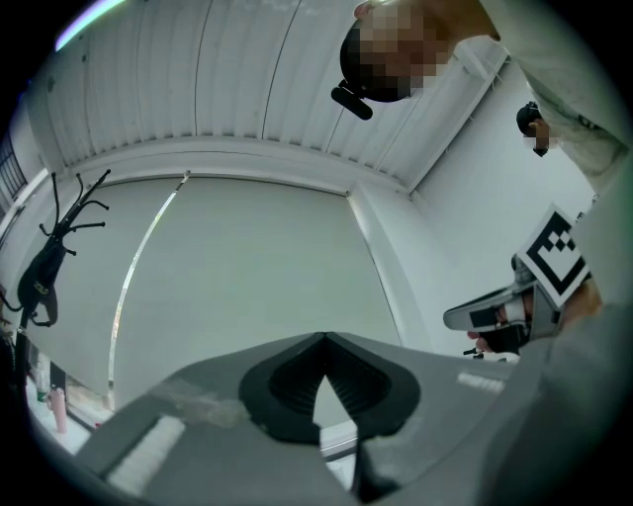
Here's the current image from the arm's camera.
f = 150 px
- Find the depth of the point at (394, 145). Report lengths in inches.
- 57.5 in
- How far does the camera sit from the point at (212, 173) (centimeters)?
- 117.1 cm
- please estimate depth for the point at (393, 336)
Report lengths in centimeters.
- 86.9 cm
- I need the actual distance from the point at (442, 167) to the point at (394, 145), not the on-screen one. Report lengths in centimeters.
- 71.6 cm
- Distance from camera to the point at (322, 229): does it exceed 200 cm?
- no
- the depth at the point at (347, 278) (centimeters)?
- 102.0 cm
